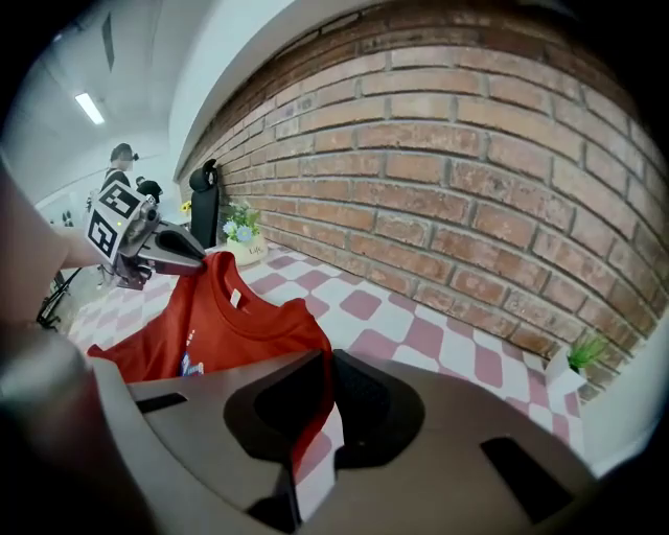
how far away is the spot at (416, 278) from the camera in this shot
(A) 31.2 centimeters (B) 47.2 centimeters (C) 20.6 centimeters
(A)
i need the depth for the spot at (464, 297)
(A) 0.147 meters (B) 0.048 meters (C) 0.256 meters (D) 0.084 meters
(C)
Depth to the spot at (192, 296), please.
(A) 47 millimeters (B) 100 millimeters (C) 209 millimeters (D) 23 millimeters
(C)
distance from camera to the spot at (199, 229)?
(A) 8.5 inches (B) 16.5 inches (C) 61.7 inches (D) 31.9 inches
(D)
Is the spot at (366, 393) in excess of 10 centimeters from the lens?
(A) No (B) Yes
(A)
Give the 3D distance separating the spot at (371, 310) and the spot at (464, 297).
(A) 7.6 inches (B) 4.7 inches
(A)
